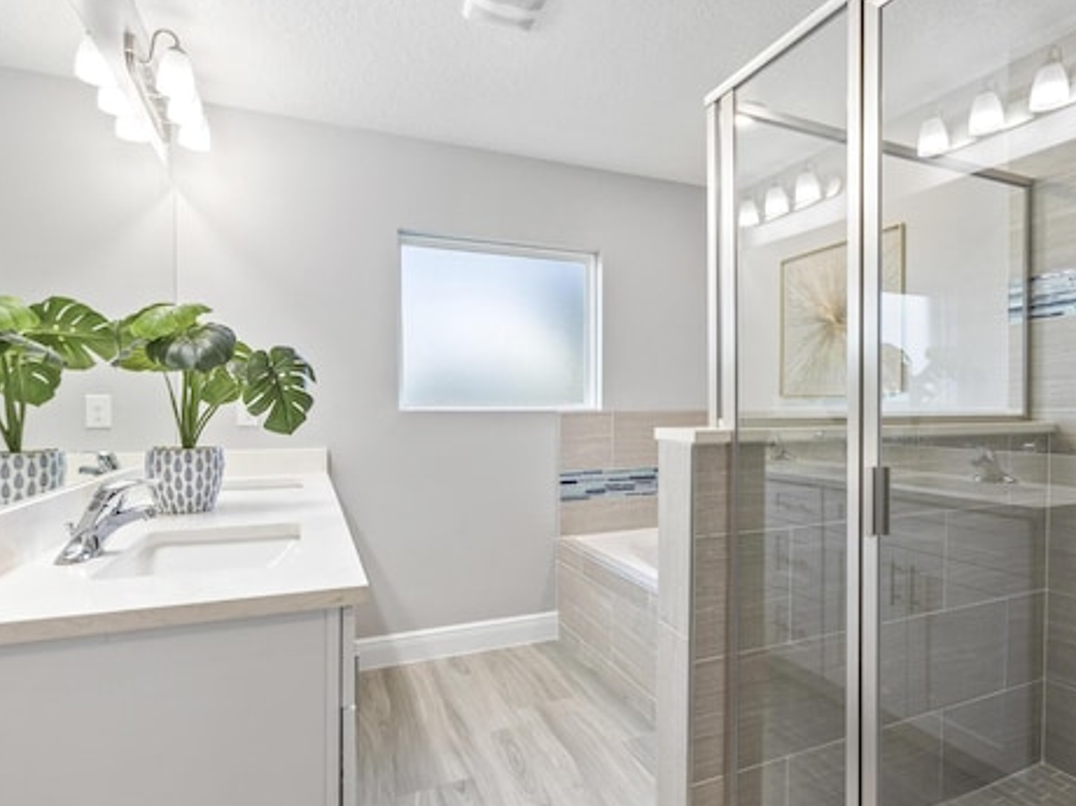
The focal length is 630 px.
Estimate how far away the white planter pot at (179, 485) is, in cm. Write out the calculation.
Edge pixels: (144, 477), (224, 477)
True size ≈ 20.5 cm
Apparent size = 224 - 144 = 80 px
Depth = focal length × true size / apparent size = 630 × 20.5 / 80 = 161.4 cm
